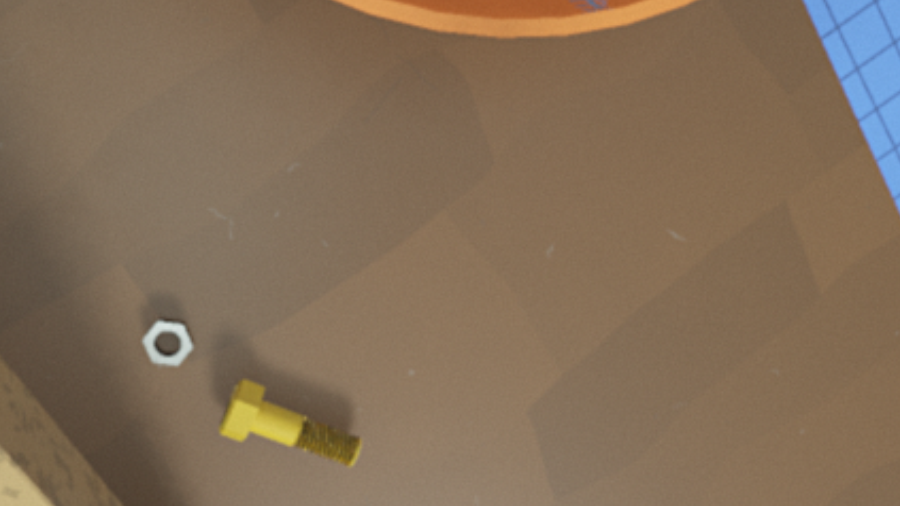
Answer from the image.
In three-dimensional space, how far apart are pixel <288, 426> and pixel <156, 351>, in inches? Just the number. 1.4
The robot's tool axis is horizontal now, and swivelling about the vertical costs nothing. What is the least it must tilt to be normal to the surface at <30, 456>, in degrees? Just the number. 0
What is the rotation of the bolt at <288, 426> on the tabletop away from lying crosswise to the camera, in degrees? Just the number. 25
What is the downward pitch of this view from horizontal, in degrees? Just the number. 77
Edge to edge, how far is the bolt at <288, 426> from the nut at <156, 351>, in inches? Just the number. 0.5
